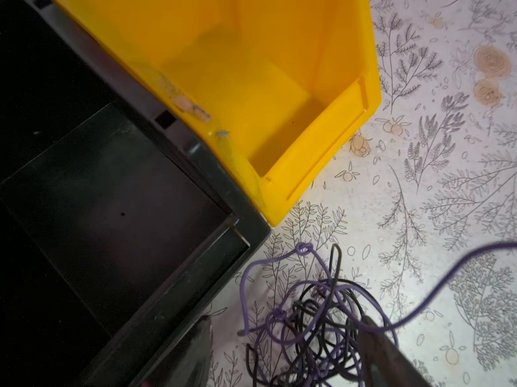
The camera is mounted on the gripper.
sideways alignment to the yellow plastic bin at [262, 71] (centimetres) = left by 2.3
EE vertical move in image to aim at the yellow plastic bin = up
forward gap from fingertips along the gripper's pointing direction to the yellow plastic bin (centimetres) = 15.3
